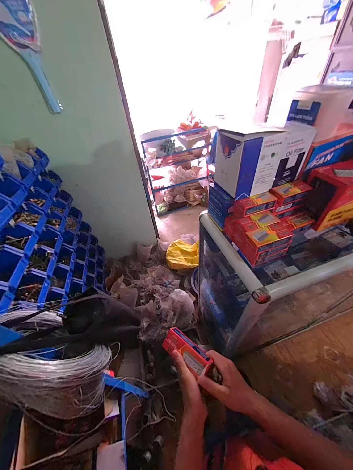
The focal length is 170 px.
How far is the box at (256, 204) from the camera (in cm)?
50.6
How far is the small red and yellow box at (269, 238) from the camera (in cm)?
45.8
